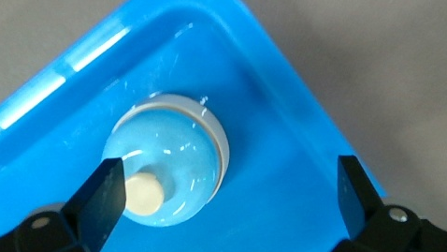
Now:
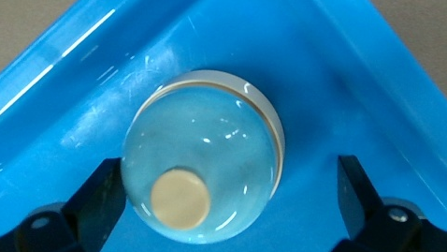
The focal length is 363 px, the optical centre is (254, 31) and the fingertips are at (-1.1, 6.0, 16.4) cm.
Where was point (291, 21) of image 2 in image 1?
[234, 59]
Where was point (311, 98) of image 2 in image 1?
[248, 117]
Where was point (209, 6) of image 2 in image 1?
[175, 46]
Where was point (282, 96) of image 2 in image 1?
[227, 116]
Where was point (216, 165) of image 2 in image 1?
[171, 170]
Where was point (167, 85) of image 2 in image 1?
[141, 105]
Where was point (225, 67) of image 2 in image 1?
[184, 91]
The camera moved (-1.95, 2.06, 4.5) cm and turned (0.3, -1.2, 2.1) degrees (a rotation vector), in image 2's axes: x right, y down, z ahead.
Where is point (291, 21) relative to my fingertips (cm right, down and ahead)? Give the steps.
Same point in image 1: (234, 59)
Lens distortion: small
With the camera's turn undone = (234, 59) rotated by (-0.3, 1.2, -2.1) degrees = (243, 61)
Disparity in x = 243 - 291 = -48 px
Pixels from centre = 243 - 254 = -11 px
Depth = (focal length * move right - pixels from centre * move ahead) / disparity = (363 * (-1.95) - (-11) * 4.5) / (-48) = (-707.85 - (-49.5)) / (-48) = -658.35 / (-48) = 13.7 cm
Right of the camera = (x - centre x) * depth / focal length = (291 - 254) * 13.7 / 363 = 1.4 cm
Down from the camera = (y - centre y) * depth / focal length = (21 - 31) * 13.7 / 363 = -0.4 cm
From the fingertips = (right, down, depth) - fingertips = (1.4, -0.4, 13.7) - (-1.1, 6.0, 16.4) = (2.5, -6.4, -2.7) cm
Between the fingers? no
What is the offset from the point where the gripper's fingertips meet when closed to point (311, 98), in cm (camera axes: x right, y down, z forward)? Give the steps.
Same point in image 1: (248, 117)
Lens distortion: small
With the camera's turn undone = (248, 117) rotated by (-0.3, 1.2, -2.1) degrees = (259, 119)
Disparity in x = 259 - 311 = -52 px
Pixels from centre = 259 - 254 = 5 px
Depth = (focal length * move right - pixels from centre * move ahead) / disparity = (363 * (-1.95) - 5 * 4.5) / (-52) = (-707.85 - 22.5) / (-52) = -730.35 / (-52) = 14.0 cm
Right of the camera = (x - centre x) * depth / focal length = (311 - 254) * 14.0 / 363 = 2.2 cm
Down from the camera = (y - centre y) * depth / focal length = (98 - 31) * 14.0 / 363 = 2.6 cm
From the fingertips = (right, down, depth) - fingertips = (2.2, 2.6, 14.0) - (-1.1, 6.0, 16.4) = (3.3, -3.4, -2.4) cm
Between the fingers? no
